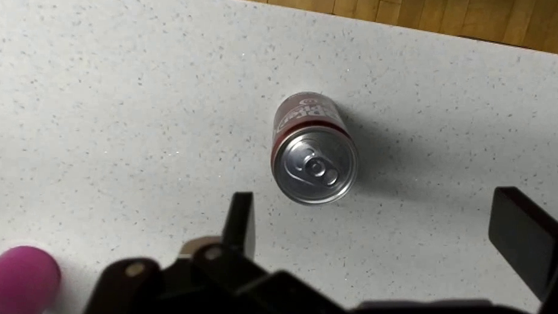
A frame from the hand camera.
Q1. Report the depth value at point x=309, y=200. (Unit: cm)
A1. 28.9 centimeters

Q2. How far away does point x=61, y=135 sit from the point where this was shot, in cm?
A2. 37.8 centimeters

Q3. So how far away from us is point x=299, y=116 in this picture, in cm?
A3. 29.1 centimeters

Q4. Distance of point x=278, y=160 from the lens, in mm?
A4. 278 millimeters

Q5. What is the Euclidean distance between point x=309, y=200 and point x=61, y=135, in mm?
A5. 227 millimeters

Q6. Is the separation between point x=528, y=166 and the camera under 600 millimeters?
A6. Yes

